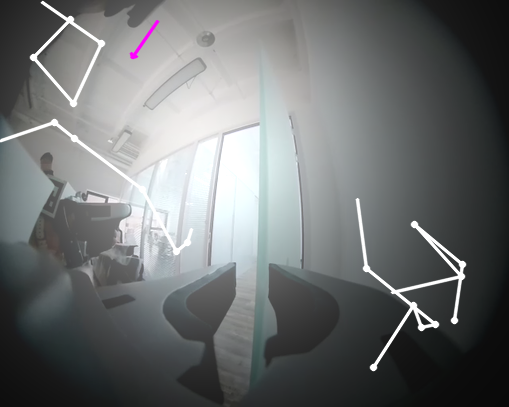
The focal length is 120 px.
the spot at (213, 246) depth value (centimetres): 122
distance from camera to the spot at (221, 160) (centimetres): 138
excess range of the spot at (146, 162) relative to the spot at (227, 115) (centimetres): 73
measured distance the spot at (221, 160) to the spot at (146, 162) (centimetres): 235
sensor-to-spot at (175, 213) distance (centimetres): 144
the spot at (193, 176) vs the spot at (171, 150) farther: spot at (171, 150)
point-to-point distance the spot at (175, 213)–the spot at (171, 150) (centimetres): 127
